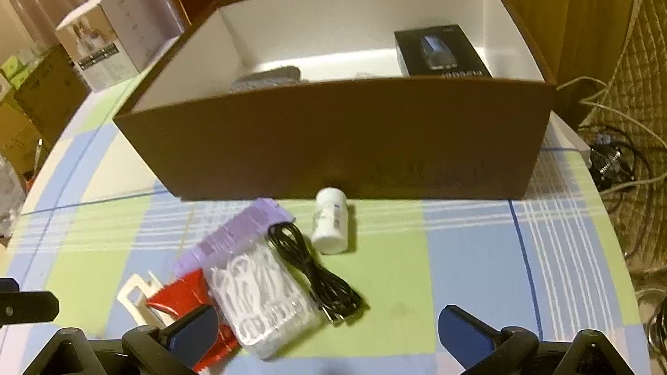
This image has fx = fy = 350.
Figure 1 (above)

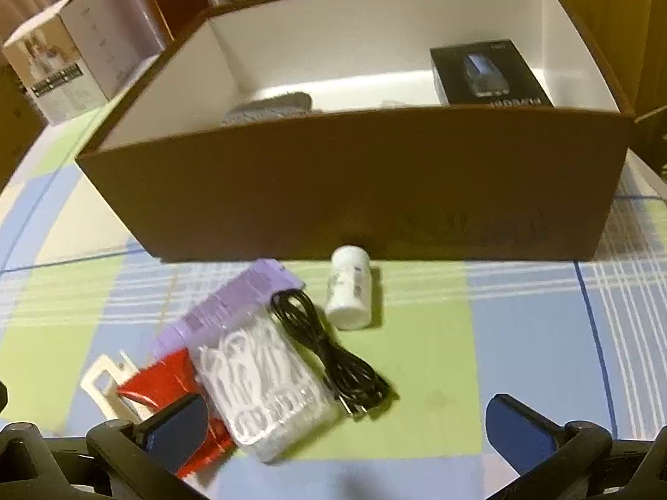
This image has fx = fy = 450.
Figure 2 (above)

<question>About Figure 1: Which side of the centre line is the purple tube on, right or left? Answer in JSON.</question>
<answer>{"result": "left"}</answer>
